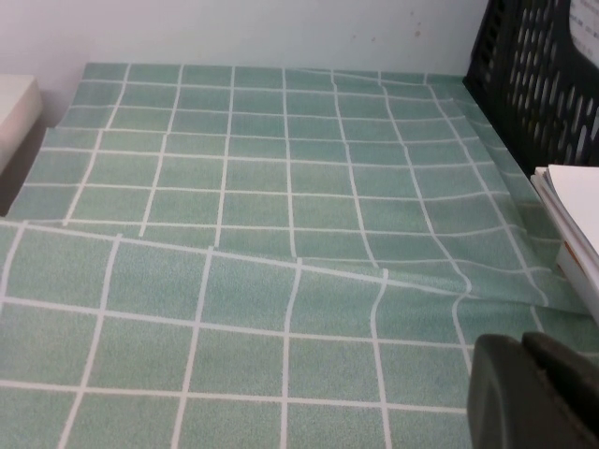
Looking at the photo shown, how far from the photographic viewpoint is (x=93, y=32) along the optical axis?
0.53m

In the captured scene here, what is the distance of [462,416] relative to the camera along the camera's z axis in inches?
10.90

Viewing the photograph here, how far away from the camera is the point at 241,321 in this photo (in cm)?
30.3

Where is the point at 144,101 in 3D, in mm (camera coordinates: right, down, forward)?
(-136, -112, 498)

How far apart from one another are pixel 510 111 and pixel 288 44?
21.6 cm

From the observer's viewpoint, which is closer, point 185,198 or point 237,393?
point 237,393

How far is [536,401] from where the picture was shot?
0.09 metres

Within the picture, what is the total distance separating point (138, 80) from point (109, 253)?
274mm

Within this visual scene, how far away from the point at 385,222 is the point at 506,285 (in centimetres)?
9.2

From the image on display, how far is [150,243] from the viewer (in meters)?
0.30

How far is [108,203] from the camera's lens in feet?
1.27

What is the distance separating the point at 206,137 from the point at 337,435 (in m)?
0.28

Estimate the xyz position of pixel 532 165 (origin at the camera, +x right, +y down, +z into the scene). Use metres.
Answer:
(0.182, -0.052, 0.453)

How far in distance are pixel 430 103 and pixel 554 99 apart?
5.14 inches

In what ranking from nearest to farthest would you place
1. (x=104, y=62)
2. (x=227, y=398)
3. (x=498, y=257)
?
(x=227, y=398) → (x=498, y=257) → (x=104, y=62)

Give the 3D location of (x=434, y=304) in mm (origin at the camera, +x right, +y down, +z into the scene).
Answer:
(75, 42, 320)

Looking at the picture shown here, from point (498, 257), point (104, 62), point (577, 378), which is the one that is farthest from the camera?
point (104, 62)

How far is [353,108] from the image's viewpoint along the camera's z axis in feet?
1.70

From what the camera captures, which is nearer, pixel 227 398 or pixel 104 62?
pixel 227 398

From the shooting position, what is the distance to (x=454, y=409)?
0.28m

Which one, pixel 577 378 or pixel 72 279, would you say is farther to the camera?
pixel 72 279

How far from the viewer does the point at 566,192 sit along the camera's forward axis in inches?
12.59

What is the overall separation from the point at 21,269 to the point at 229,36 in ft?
1.09
